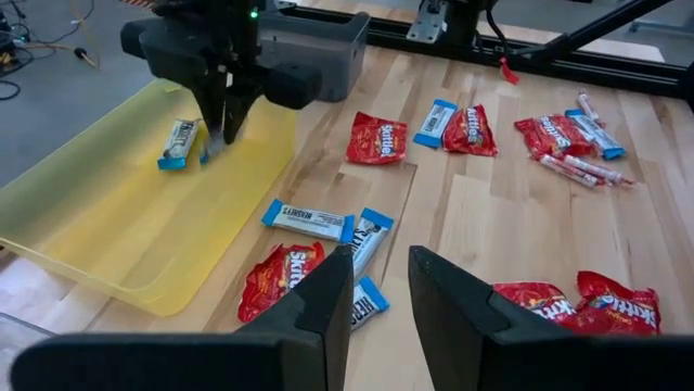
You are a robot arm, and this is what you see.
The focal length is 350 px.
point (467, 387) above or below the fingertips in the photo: Below.
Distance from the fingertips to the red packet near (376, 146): 34.3 cm.
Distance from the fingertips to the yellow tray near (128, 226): 34.6 cm.
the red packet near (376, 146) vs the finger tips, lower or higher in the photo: Higher.
